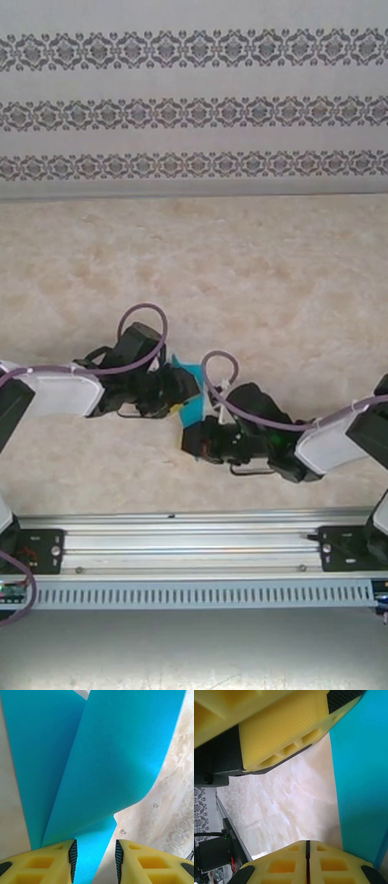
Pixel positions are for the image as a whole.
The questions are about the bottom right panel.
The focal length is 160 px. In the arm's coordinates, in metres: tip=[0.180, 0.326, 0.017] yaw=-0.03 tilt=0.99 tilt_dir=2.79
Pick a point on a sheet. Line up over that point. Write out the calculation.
Sheet: at (372, 770)
Spot straight below the gripper: (322, 843)
Gap right in the image ~ 0.031 m
Gap up in the image ~ 0.047 m
Image right, in the arm's axes = (cos(yaw), sin(yaw)) = (cos(-0.03), sin(-0.03)) = (1.000, -0.030)
Image up, in the arm's axes = (-sin(yaw), cos(yaw)) = (0.030, 1.000)
Move = gap right * image right + gap up * image up = 0.031 * (1.000, -0.030) + 0.047 * (0.030, 1.000) = (0.032, 0.046) m
Goal = tip + move = (0.180, 0.326) + (0.032, 0.046) = (0.212, 0.372) m
Distance to move = sqrt(0.032**2 + 0.046**2) = 0.056 m
Lined up to begin with (within 0.02 m)? 0.056 >= 0.02, so no
